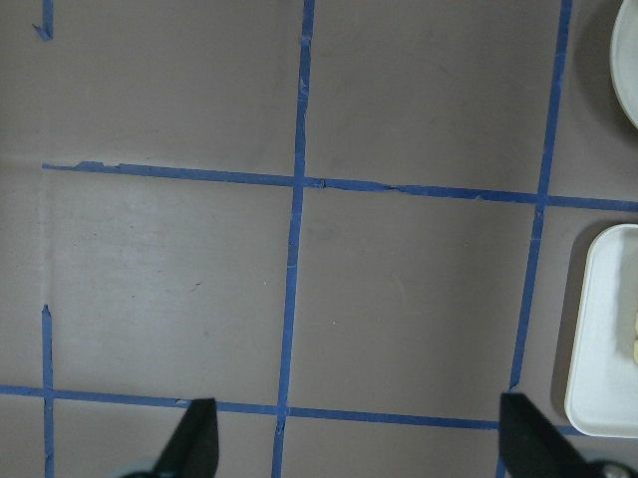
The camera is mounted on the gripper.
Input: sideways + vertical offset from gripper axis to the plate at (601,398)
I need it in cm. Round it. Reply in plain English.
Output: The sideways and vertical offset from the gripper's axis to the plate at (601,398) is 28 centimeters to the right and 14 centimeters down.
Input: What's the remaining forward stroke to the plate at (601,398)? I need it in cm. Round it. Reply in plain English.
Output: In the gripper's forward direction, the gap from the tips to the plate at (601,398) measures 31 centimeters.
